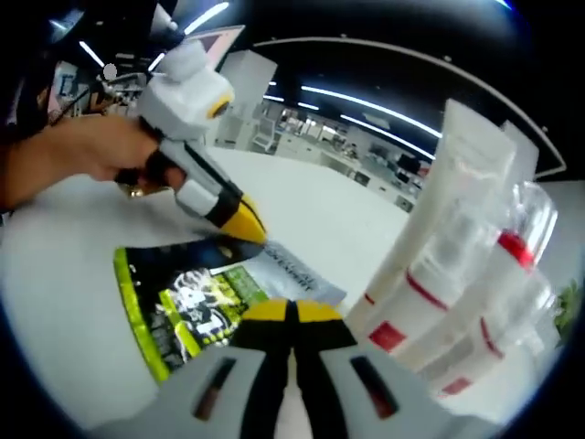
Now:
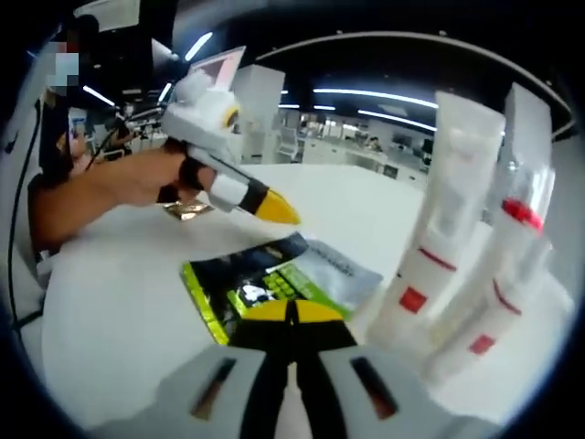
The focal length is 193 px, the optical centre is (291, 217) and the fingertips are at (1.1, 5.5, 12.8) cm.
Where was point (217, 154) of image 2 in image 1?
[194, 144]
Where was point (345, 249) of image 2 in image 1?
[308, 258]
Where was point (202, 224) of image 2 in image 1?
[151, 205]
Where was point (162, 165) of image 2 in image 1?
[130, 146]
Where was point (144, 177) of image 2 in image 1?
[109, 152]
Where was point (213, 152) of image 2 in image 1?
[190, 141]
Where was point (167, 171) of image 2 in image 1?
[135, 155]
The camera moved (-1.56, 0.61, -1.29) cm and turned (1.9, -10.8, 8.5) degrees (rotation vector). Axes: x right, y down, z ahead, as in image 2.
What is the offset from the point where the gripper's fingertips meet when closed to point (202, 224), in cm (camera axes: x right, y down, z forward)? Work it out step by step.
Match in image 1: (151, 205)
Lens distortion: too large to triangulate
Estimated depth ≈ 23.2 cm
Right of the camera ≈ -11.7 cm
Down from the camera ≈ 0.9 cm
From the fingertips = (right, down, depth) - fingertips = (-11.7, 0.9, 23.2) - (1.1, 5.5, 12.8) = (-12.8, -4.6, 10.4) cm
Would the fingertips close on that exact spot? no
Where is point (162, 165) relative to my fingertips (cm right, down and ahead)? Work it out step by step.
Match in image 1: (130, 146)
Lens distortion: too large to triangulate
Estimated depth ≈ 14.3 cm
Right of the camera ≈ -11.9 cm
Down from the camera ≈ -4.7 cm
From the fingertips = (right, down, depth) - fingertips = (-11.9, -4.7, 14.3) - (1.1, 5.5, 12.8) = (-13.0, -10.2, 1.5) cm
Would the fingertips close on that exact spot? no
